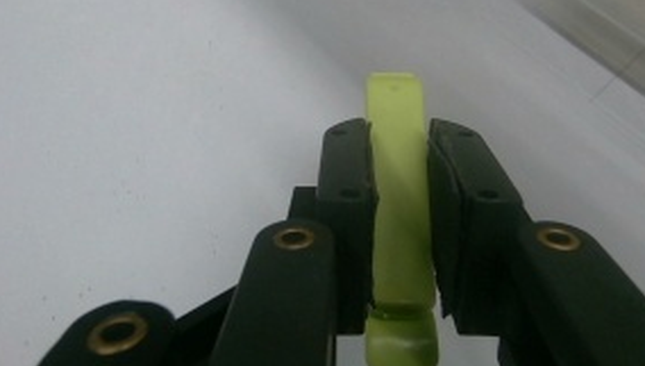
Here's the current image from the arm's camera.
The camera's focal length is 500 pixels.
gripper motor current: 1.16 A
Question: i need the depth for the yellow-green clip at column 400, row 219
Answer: In camera coordinates, the yellow-green clip at column 400, row 219 has a depth of 0.090m.

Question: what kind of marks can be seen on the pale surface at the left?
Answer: a few tiny dark specks

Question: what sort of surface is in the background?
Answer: it's a plain, smooth whitish-grey surface.

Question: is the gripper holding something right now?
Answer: yes, there's an object held between its fingers.

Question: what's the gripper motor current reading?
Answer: 1.16 A

